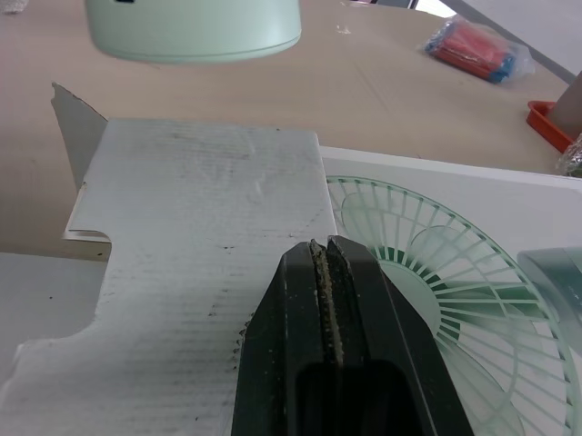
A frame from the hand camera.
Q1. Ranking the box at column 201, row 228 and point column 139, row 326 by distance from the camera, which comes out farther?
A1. the box at column 201, row 228

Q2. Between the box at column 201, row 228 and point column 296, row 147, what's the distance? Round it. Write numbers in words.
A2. five centimetres

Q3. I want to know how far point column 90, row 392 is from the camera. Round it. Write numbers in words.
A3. eight centimetres

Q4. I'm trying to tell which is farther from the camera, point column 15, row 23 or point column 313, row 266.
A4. point column 15, row 23

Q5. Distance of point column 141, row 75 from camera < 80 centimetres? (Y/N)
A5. Y

